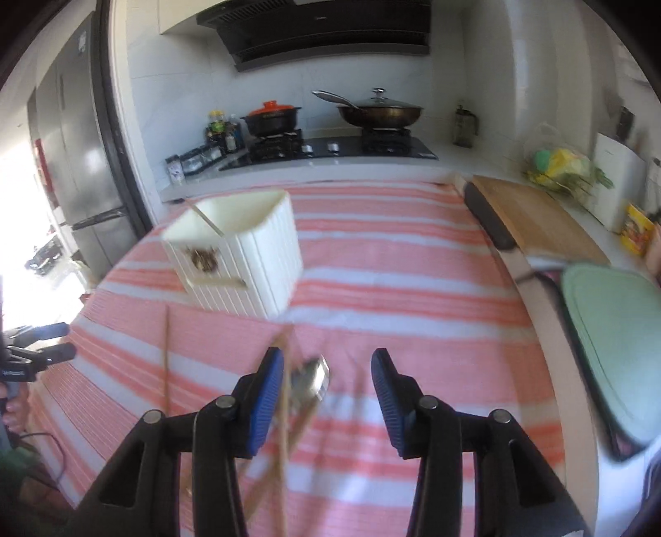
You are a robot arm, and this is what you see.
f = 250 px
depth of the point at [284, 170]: 26.5 in
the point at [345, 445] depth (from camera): 7.7 in
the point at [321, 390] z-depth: 9.2 in
